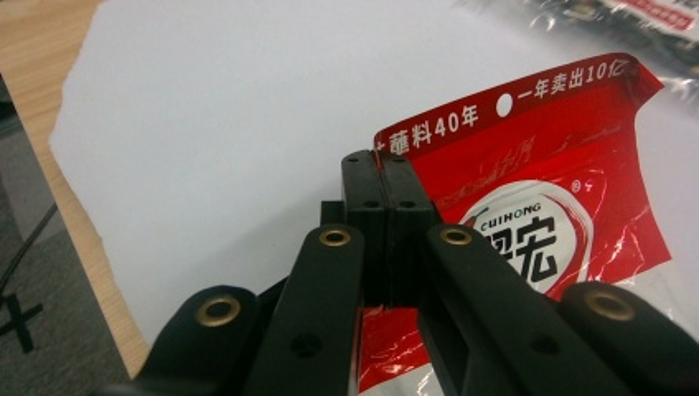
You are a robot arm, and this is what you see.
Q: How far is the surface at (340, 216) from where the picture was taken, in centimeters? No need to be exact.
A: Approx. 10 centimeters
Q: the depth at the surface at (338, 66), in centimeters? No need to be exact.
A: Approx. 25 centimeters
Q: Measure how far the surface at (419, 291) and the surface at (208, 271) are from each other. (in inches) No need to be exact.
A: Approx. 5 inches
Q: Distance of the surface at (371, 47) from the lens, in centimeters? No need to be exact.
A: Approx. 26 centimeters
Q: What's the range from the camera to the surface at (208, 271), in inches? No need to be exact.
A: Approx. 7 inches
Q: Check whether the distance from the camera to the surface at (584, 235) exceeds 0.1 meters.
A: Yes
